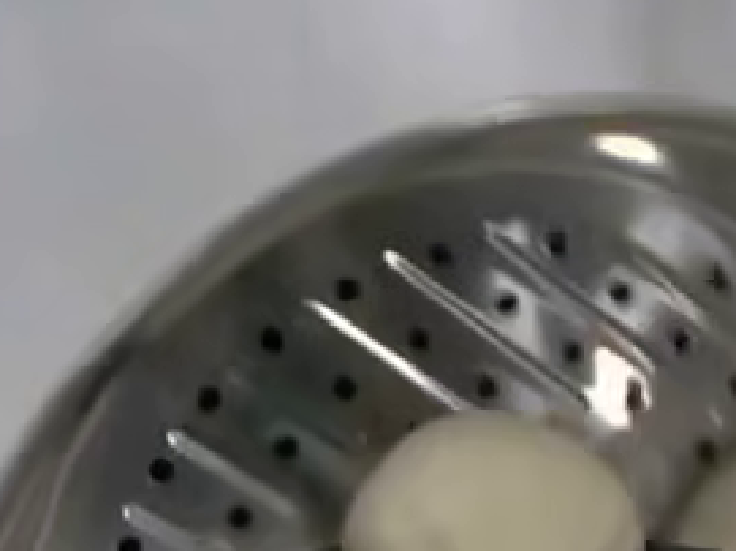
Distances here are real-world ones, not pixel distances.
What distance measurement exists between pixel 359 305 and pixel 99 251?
174mm

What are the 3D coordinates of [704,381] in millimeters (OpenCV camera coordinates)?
(104, 32, 266)

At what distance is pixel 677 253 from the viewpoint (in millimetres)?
258

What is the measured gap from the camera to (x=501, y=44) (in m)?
0.413

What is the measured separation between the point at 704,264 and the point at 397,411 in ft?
0.330

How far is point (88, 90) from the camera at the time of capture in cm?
38.8

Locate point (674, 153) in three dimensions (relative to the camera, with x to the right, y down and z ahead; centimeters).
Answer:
(8.3, -3.3, 23.9)

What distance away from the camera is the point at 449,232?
0.836 ft

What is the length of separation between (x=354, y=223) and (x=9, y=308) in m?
0.195

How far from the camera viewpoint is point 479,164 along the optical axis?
244mm

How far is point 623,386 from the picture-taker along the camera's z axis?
264mm

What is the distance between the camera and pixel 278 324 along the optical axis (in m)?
0.250

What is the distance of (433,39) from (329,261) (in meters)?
0.192

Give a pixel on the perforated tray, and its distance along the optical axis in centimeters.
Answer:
(237, 457), 24.8 centimeters

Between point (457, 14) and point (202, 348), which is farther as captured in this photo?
point (457, 14)

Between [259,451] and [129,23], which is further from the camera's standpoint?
[129,23]

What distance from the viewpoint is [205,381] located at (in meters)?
0.246
